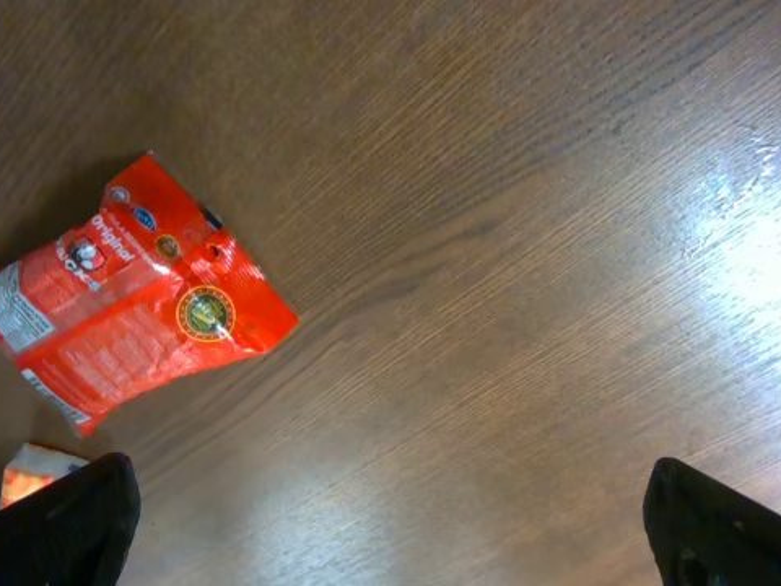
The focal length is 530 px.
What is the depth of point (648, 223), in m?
0.252
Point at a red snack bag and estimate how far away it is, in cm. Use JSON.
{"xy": [139, 303], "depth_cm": 25.5}
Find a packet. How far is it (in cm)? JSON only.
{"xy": [41, 464], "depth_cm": 33.5}
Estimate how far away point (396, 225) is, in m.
0.265
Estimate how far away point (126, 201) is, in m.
0.242
